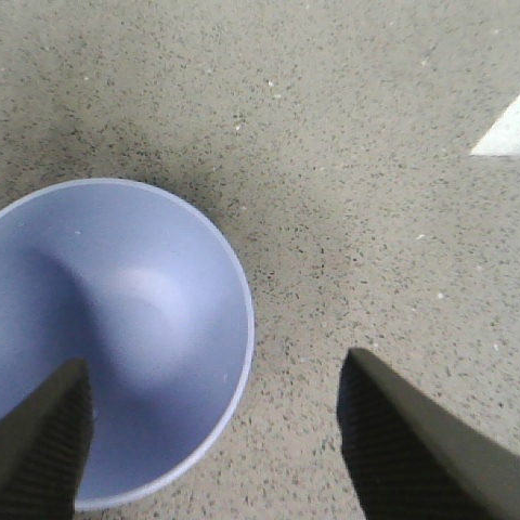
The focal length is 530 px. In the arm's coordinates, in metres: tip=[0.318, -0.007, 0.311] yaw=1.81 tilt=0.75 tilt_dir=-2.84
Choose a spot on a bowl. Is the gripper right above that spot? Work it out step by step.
Bowl: at (106, 271)
Where the gripper would land: (240, 437)
Error right in the image ≈ -0.071 m
Error up in the image ≈ 0.089 m
Image right, in the arm's axes = (cos(yaw), sin(yaw)) = (cos(1.81), sin(1.81)) = (-0.237, 0.972)
Image up, in the arm's axes = (-sin(yaw), cos(yaw)) = (-0.972, -0.237)
Move = error right × image right + error up × image up = -0.071 × (-0.237, 0.972) + 0.089 × (-0.972, -0.237) = (-0.070, -0.090) m
Target = tip + move = (0.318, -0.007) + (-0.070, -0.090) = (0.248, -0.097) m
Distance to move = √((-0.070)² + (-0.090)²) = 0.114 m
Lined up (within 0.02 m)? 0.114 ≥ 0.02, so no
